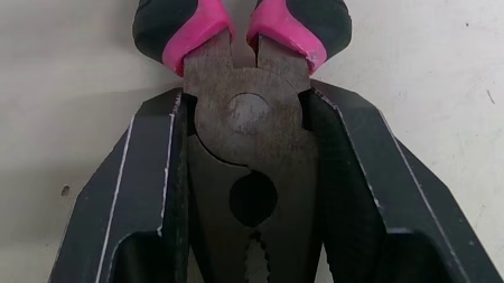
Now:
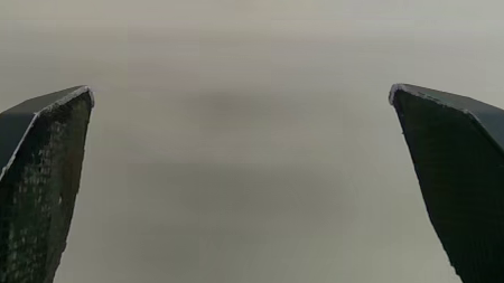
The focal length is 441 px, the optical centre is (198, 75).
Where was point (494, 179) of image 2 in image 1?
on the gripper
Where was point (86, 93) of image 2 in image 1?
on the gripper
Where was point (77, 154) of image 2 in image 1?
on the gripper
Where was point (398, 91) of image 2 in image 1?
on the gripper
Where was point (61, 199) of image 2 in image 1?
on the gripper
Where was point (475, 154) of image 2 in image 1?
on the gripper
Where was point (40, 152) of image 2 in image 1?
on the gripper
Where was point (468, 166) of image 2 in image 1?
on the gripper
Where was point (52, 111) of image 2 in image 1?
on the gripper
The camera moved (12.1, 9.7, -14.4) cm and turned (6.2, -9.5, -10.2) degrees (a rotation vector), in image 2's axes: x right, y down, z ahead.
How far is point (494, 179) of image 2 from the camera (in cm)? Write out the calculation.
Match in image 1: it moves with the camera, so can't triangulate
Depth by eye ≈ 6.6 cm
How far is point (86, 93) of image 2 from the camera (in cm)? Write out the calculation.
Match in image 1: it moves with the camera, so can't triangulate
Depth by eye ≈ 9.6 cm
